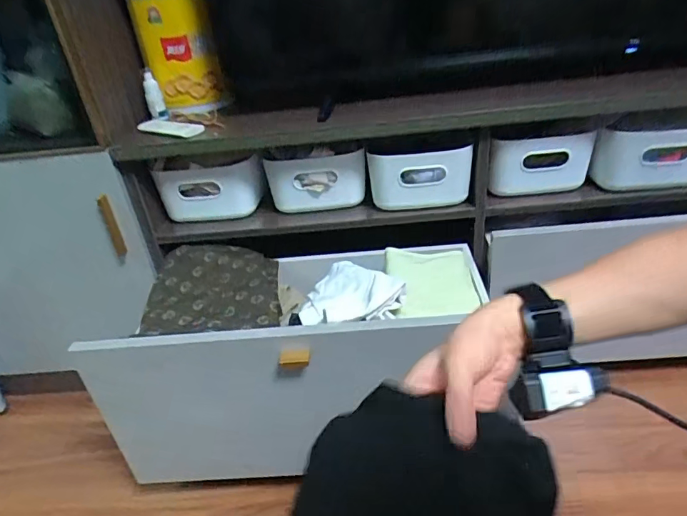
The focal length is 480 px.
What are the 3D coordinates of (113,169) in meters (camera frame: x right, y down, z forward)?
(-0.413, -0.160, 0.868)

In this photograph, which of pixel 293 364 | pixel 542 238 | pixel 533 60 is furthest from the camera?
pixel 533 60

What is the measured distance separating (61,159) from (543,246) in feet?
2.805

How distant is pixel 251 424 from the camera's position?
2.447ft

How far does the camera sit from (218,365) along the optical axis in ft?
2.273

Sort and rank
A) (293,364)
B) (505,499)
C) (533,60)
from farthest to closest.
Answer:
(533,60) > (293,364) > (505,499)

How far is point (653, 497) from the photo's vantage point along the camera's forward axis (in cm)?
81.6

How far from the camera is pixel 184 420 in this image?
0.755 m

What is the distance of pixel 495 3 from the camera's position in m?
0.708

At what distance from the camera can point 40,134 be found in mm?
909

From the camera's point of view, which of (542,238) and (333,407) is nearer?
(333,407)

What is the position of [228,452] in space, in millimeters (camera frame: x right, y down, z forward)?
(-187, 314, 782)

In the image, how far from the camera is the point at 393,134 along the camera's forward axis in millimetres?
831

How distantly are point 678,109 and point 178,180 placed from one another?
0.891m

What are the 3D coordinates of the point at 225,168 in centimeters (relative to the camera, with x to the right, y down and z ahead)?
(-22.1, -16.8, 90.4)

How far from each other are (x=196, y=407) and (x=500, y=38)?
771 mm

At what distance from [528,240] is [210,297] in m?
0.558

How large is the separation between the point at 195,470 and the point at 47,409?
545mm

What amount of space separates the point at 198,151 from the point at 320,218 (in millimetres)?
256

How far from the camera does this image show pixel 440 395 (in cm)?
35.5

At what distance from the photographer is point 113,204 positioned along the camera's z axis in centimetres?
89.7

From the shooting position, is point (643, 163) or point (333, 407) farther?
point (643, 163)
